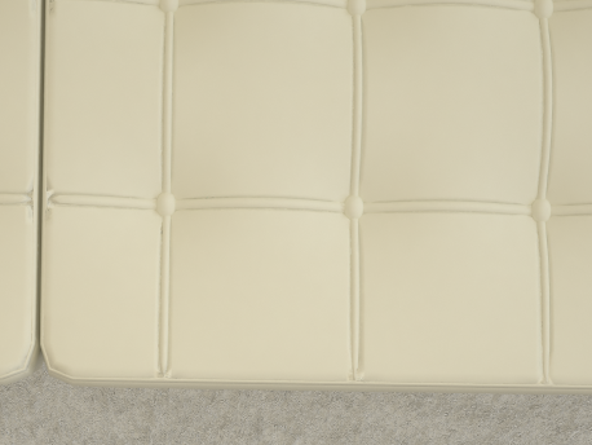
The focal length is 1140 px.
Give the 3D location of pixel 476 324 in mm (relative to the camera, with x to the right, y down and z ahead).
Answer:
(170, 96, 1102)

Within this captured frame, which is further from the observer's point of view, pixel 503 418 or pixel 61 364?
pixel 503 418

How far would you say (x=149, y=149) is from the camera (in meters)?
1.09

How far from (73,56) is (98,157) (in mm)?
99

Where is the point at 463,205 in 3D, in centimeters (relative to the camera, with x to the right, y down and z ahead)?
(16, -2, 111)

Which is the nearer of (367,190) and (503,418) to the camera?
(367,190)

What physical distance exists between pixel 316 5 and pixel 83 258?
33 centimetres

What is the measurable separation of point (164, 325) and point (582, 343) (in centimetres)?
40

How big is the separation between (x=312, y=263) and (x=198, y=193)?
0.13 m

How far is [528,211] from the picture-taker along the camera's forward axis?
3.70ft

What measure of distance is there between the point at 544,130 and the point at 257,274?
307 mm

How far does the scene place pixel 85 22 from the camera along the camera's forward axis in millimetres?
1081

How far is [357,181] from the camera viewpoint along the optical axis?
111 cm

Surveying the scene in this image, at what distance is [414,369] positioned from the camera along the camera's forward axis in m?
1.09

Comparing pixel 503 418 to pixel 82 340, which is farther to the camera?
pixel 503 418

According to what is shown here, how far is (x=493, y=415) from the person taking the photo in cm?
154

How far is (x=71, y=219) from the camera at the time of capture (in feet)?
3.53

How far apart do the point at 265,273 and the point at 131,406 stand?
485 millimetres

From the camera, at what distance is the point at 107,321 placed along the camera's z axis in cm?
107

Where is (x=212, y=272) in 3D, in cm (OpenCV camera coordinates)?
(-8, 5, 108)

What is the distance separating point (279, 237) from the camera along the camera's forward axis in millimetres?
1092
